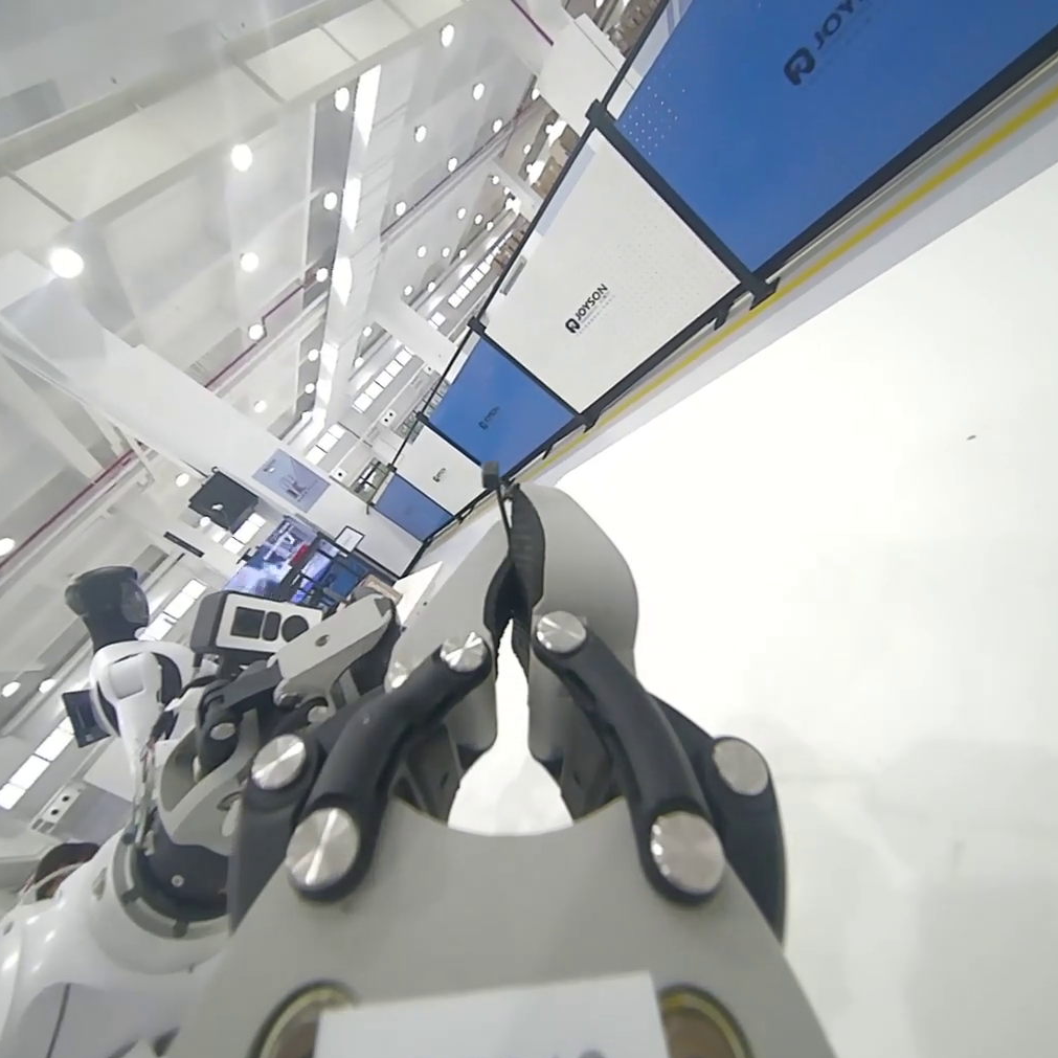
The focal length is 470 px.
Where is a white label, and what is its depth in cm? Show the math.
Location: (568, 1041)
Opposite edges: (316, 1039), (663, 1039)
Size in the image = 663 - 316 = 347 px
Real size ≈ 3.3 cm
Depth = focal length * real size / size in the image = 470 * 3.3 / 347 = 4.5 cm
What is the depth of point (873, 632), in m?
0.203
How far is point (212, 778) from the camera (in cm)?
18.4
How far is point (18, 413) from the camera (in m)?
4.677
